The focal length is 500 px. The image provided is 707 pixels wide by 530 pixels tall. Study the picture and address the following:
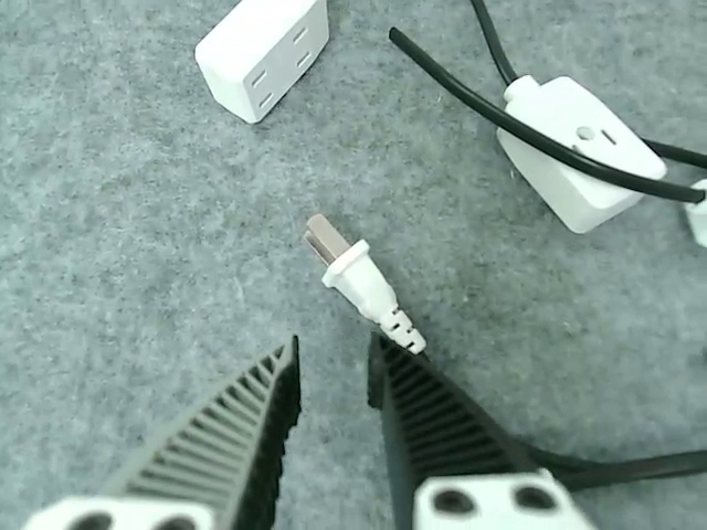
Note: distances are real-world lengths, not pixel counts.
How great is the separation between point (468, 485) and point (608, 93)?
0.471ft

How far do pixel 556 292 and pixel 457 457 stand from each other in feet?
0.270

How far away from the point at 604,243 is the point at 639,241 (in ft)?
0.034

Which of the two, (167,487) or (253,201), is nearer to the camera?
(167,487)

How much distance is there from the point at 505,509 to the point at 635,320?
0.339 feet

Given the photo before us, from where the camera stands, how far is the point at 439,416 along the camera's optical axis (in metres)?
0.094

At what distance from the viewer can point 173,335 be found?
144 mm

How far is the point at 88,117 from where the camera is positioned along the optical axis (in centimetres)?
15.2

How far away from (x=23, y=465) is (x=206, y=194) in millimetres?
90

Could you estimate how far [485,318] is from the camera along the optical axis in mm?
148

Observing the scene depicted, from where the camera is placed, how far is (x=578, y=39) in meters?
0.169

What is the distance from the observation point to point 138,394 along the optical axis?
142 mm

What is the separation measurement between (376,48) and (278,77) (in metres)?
0.035

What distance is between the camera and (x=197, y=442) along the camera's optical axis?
86 millimetres

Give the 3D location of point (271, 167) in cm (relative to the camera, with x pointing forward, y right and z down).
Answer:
(15.2, -2.2, -2.8)

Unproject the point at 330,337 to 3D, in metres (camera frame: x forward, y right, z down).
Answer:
(0.146, -0.004, 0.022)

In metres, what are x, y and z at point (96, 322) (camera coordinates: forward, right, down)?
(0.144, -0.070, 0.018)

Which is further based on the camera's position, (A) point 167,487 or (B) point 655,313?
(B) point 655,313

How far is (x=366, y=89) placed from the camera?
0.512 ft

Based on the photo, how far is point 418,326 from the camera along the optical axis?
0.483 ft
